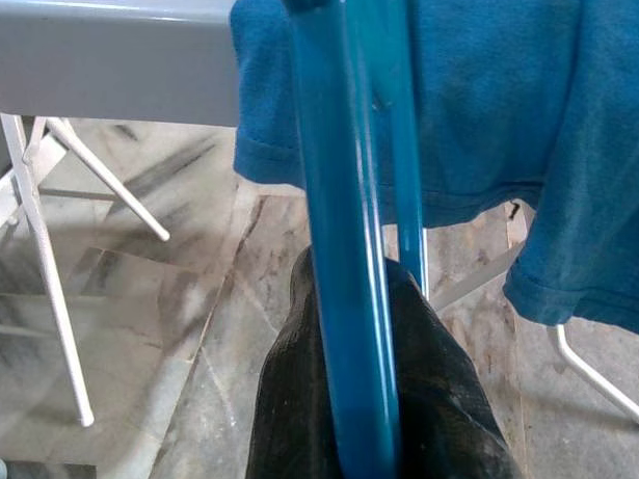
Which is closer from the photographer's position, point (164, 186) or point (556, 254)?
point (556, 254)

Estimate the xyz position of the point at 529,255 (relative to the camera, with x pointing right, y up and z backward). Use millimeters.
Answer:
(75, -6, -148)

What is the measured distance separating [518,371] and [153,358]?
706 mm

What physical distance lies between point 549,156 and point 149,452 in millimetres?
807

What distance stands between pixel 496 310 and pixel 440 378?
888mm

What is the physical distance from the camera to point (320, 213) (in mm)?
52

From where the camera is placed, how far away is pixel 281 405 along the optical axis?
2.40 inches

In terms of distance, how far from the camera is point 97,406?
2.554 feet

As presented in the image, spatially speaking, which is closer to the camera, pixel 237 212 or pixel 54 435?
pixel 54 435

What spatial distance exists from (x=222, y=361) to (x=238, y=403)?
0.089 m

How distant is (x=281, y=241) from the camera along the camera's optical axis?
0.980 m

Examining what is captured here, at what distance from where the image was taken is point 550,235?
138 mm

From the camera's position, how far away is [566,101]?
0.388ft

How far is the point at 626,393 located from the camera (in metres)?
0.756

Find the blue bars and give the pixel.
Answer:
(353,249)

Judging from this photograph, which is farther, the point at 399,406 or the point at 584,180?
the point at 584,180

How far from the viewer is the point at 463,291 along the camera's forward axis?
0.631 m

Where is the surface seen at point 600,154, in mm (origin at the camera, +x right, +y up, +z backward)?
(81, 25, -119)
